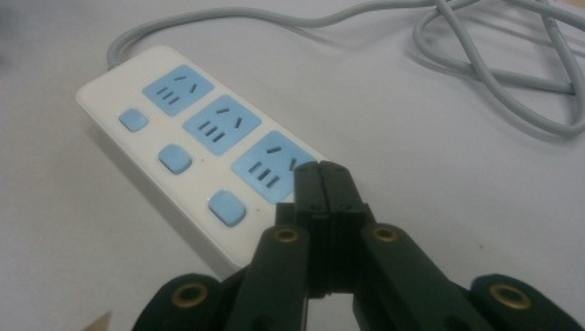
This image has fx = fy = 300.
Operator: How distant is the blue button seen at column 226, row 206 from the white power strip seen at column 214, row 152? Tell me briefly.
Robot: Roughly 0.033 metres in a straight line.
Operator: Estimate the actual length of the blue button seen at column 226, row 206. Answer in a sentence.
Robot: My estimate is 0.018 metres.
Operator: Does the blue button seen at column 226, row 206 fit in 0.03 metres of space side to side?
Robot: yes
